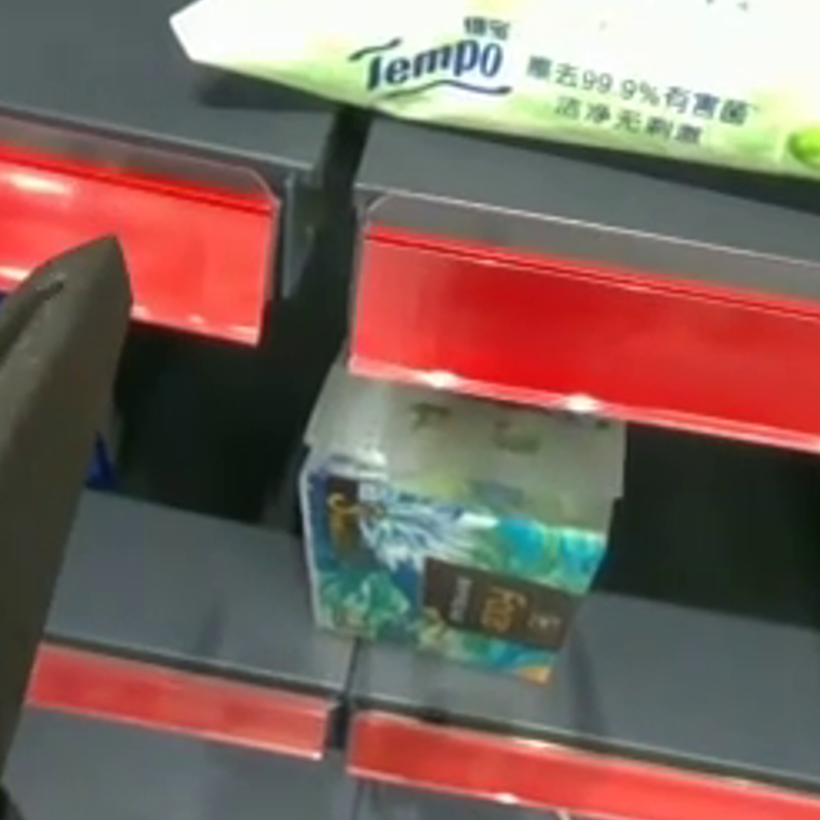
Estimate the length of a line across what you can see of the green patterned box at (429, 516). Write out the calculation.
Physical span ≈ 13.1 cm
Edges: (302, 485), (600, 558)
Span in pixels = √((600 - 302)² + (558 - 485)²) = 307 px
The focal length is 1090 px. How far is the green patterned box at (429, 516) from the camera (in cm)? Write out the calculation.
Distance = focal length · physical span / span in pixels = 1090 · 13.1 / 307 = 46.5 cm
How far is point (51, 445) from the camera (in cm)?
10.0
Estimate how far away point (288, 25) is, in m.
0.253
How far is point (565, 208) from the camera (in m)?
0.270
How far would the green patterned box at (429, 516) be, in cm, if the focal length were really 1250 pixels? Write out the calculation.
Distance = focal length · physical span / span in pixels = 1250 · 13.1 / 307 = 53.3 cm
